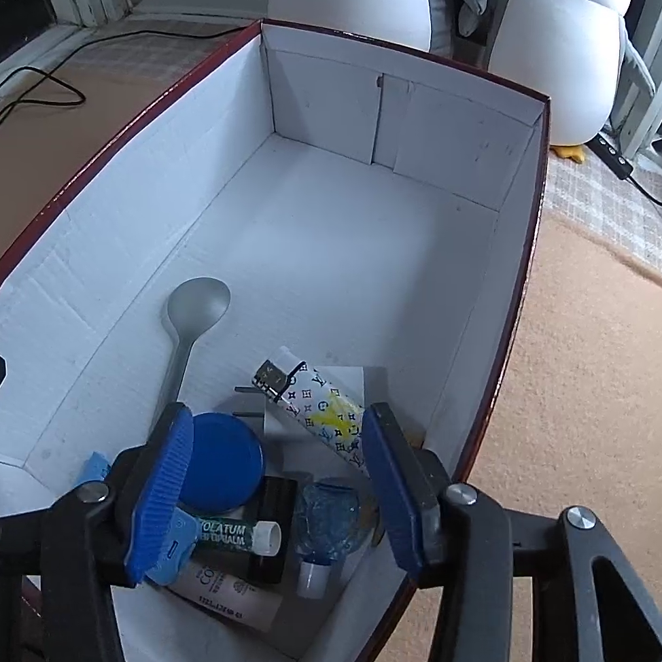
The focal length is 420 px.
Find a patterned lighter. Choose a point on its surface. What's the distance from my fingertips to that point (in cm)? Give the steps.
Where the fingertips would meet: at (279, 420), depth: about 12.9 cm
Patterned lighter: at (322, 410), depth: about 17.7 cm
Ahead = object depth - fingertip depth = 17.7 - 12.9 = 4.8 cm
Right of the fingertips: about 1.9 cm
Down from the fingertips: about 0.9 cm
Total distance = sqrt(ahead^2 + right^2 + down^2) = sqrt(4.8^2 + 1.9^2 + 0.9^2) = 5.2 cm
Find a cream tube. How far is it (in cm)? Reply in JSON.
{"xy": [226, 593], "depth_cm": 15.1}
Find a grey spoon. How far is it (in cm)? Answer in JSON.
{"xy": [196, 308], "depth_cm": 23.8}
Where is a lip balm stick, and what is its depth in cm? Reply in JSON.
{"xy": [233, 535], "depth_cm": 15.7}
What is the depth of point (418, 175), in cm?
28.0
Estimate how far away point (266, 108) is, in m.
0.29
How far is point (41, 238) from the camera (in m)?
0.16
